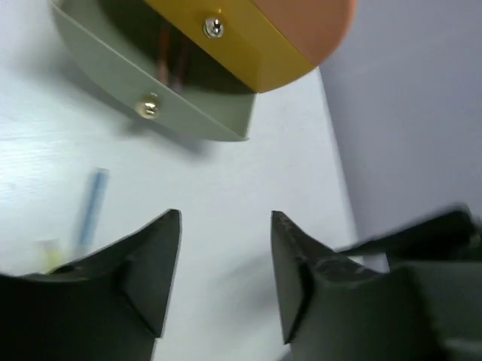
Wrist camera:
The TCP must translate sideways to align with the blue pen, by 141 millimeters left.
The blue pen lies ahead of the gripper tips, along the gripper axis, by 125 millimeters.
